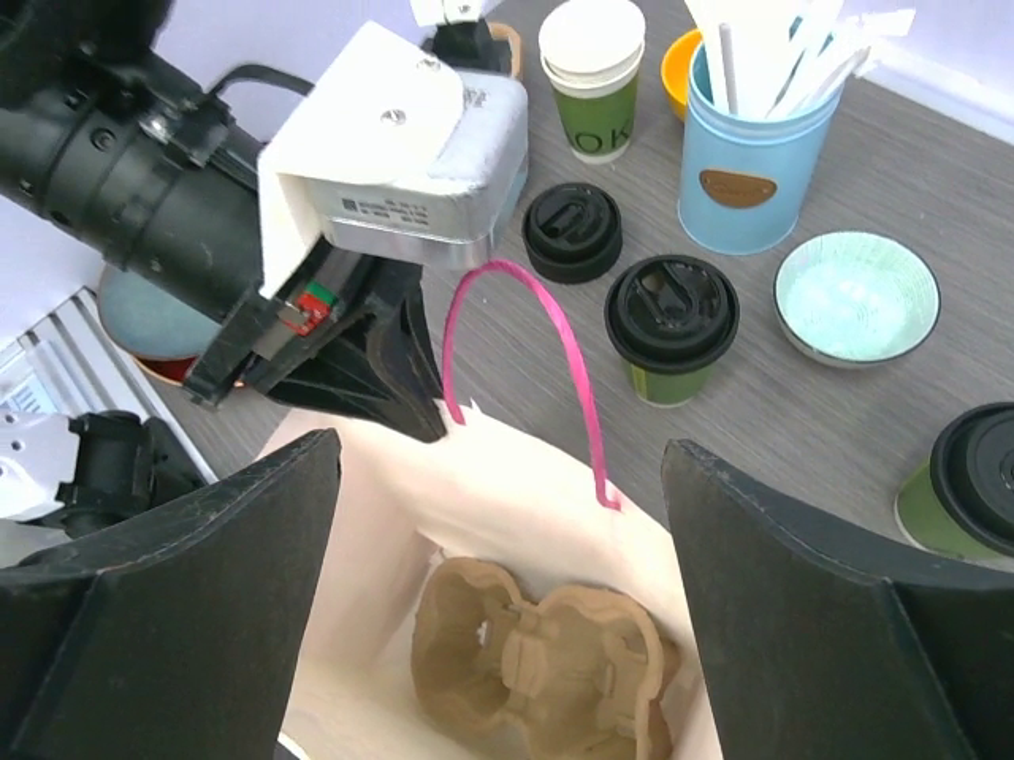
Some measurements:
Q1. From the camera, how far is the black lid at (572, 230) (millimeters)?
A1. 539 mm, roughly.

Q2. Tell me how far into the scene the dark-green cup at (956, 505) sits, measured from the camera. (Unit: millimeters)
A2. It's 338 mm away.

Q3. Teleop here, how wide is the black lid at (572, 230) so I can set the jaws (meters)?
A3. It's about 0.085 m across.

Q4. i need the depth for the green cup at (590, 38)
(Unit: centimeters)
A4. Depth: 51.4 cm.

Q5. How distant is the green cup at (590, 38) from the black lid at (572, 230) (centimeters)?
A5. About 15.7 cm.

